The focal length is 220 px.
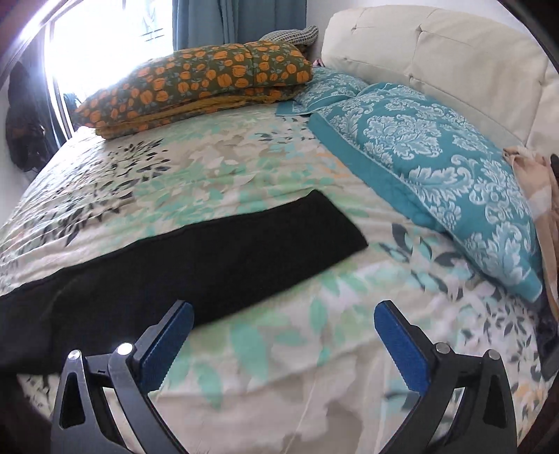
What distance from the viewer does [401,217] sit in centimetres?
30.3

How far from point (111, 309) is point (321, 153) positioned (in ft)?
1.598

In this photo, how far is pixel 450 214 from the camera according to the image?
235mm

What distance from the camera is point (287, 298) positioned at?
0.733ft

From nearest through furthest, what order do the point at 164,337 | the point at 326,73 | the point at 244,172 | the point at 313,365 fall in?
1. the point at 164,337
2. the point at 313,365
3. the point at 244,172
4. the point at 326,73

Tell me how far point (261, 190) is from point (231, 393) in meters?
0.301

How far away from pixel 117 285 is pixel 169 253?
8.9 cm

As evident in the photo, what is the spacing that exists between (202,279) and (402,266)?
247 mm

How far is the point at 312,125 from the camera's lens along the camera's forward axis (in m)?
0.547

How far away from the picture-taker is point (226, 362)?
176 mm

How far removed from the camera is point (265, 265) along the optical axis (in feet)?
0.806

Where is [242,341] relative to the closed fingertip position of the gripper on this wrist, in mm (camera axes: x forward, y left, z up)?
(62, 40, -62)

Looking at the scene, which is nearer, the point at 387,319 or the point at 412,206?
the point at 387,319

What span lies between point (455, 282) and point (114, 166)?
827 millimetres

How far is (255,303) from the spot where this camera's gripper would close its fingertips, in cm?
9.9

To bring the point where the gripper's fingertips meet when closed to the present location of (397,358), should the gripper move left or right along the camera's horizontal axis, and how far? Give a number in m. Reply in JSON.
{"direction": "right", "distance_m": 0.050}

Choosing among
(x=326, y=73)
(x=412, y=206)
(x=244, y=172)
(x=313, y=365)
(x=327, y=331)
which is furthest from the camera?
(x=326, y=73)

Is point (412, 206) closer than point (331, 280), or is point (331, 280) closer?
point (331, 280)

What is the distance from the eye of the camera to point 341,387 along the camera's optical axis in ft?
0.511

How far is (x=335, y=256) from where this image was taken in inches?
10.16

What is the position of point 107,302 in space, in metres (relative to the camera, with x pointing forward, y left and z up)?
(0.201, 0.228, -0.081)

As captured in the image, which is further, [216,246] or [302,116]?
[302,116]

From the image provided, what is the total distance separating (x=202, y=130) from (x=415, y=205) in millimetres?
599

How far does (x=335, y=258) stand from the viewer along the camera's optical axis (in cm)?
25.7

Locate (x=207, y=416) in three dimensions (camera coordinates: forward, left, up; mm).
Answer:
(136, 68, -159)

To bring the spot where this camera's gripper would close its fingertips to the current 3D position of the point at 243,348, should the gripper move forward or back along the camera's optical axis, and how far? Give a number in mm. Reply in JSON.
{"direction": "forward", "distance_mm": 57}

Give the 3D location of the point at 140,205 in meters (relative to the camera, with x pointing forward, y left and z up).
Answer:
(0.347, 0.276, 0.068)
